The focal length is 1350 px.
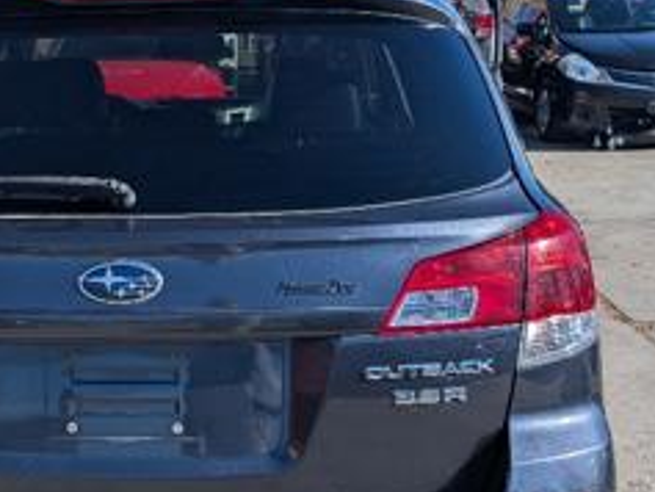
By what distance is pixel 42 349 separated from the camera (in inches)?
95.0

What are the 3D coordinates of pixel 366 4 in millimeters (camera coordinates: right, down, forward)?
(76, -495, 2828)

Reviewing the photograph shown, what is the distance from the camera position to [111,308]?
2382mm

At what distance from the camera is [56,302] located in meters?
2.38

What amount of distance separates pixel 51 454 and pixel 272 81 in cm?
90

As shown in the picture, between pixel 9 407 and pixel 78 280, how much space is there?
0.91 feet

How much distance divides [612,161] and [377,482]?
10473 millimetres

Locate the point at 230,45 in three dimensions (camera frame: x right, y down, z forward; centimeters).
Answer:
(-20, -41, 279)

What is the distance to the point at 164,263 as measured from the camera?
7.89 feet

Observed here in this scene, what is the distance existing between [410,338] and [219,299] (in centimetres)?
35

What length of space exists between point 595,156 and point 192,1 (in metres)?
10.6

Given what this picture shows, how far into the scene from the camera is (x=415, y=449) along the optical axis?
250cm

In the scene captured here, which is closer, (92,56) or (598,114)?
(92,56)

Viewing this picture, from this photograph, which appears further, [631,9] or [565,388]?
[631,9]

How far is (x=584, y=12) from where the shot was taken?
555 inches

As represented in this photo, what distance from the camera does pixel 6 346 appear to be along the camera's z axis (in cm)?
241

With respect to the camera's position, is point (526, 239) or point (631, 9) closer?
point (526, 239)

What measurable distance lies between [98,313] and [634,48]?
11464mm

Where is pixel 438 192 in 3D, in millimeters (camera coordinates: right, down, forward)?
(206, -102, 2625)

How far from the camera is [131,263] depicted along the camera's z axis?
94.6 inches

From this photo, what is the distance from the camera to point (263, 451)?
245 cm
